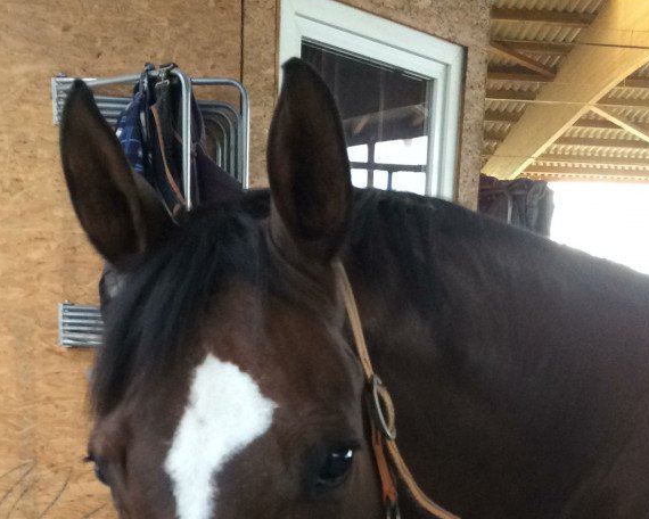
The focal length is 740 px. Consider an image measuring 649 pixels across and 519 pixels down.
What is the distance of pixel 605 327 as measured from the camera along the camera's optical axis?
110 centimetres

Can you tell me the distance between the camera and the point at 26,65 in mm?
2291

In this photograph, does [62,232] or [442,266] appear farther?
[62,232]

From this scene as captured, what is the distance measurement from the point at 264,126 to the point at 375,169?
641 millimetres

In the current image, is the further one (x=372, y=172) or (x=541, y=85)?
(x=541, y=85)

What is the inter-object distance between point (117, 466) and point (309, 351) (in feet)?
0.80

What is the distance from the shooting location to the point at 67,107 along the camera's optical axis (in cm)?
90

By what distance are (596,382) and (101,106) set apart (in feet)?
5.62

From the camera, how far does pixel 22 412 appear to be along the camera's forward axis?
231cm

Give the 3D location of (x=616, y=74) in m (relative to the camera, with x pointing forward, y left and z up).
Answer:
(6.71, -2.63, 1.67)

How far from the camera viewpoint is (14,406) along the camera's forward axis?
2303 mm

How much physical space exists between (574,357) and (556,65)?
7153mm

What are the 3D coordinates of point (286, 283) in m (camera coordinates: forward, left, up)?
(0.87, 0.04, -0.03)

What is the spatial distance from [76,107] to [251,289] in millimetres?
315

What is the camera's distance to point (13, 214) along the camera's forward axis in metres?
2.30

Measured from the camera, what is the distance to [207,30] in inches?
94.8

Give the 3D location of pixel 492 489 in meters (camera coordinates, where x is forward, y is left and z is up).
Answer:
(1.03, -0.23, -0.32)

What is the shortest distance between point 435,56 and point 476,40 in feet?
0.71

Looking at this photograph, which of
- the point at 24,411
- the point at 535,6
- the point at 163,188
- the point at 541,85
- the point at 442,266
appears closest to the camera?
the point at 442,266

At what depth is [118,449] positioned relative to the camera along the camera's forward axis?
799 millimetres

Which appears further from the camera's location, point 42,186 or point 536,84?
point 536,84

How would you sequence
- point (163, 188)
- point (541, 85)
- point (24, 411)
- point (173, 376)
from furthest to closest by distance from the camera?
point (541, 85) > point (24, 411) > point (163, 188) > point (173, 376)

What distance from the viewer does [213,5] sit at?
7.93 feet
